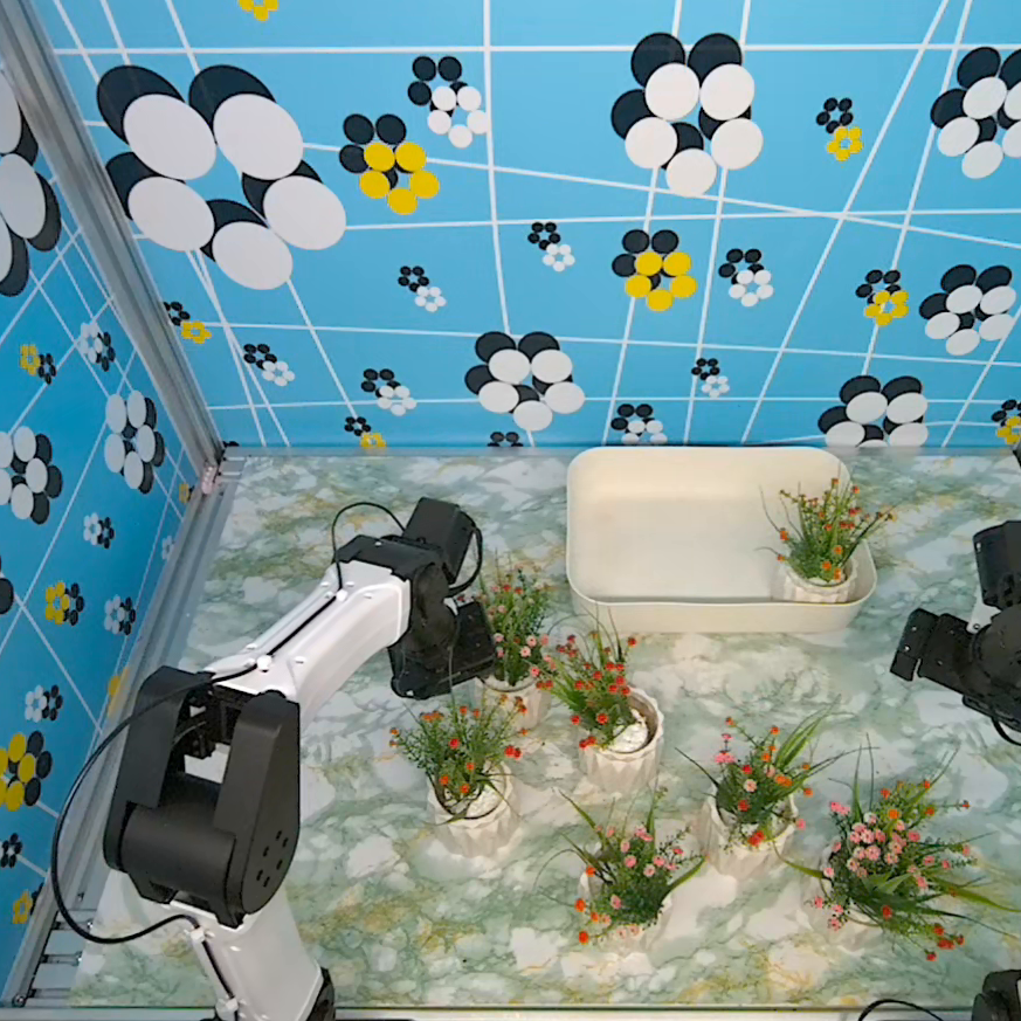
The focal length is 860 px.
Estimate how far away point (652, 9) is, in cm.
83.6
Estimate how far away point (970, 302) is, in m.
1.083
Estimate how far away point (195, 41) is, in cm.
85.1
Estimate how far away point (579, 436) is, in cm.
125.1
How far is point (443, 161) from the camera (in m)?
0.942
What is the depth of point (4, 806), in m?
0.841
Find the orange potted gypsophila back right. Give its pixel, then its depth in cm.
(820, 532), 99.7 cm
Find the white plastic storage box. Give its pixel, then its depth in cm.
(682, 542), 116.7 cm
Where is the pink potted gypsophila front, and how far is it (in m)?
(630, 869), 0.736 m
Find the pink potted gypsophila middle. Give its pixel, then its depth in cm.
(752, 815), 78.3 cm
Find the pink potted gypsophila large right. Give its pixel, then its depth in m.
(891, 864), 0.714 m
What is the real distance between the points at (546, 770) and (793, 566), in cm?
35.9
